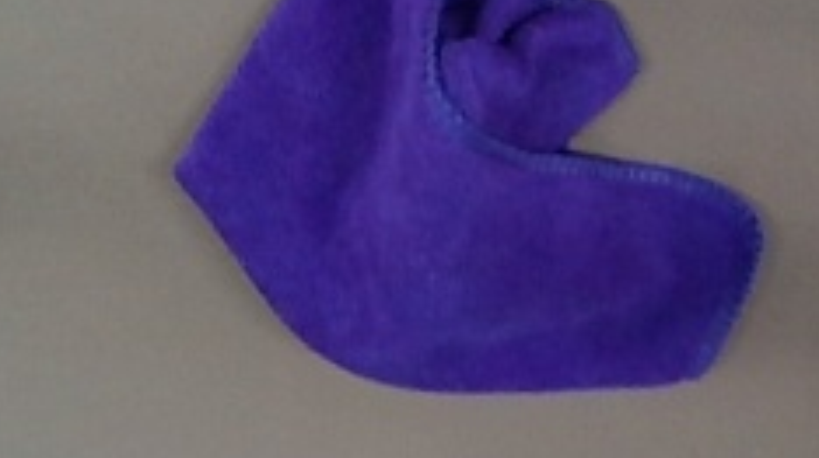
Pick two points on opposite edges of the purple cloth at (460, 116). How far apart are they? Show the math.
True span: about 13.2 cm
Endpoints: (202, 202), (634, 59)
Apparent span = sqrt((634 - 202)^2 + (202 - 59)^2) = 455 px
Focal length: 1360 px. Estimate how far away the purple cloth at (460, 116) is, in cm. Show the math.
Depth = focal length * true span / apparent span = 1360 * 13.2 / 455 = 39.5 cm
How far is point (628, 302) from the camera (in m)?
0.41
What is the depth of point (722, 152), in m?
0.41
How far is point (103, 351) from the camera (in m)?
0.42
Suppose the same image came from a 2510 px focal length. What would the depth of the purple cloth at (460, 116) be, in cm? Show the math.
Depth = focal length * true span / apparent span = 2510 * 13.2 / 455 = 72.8 cm
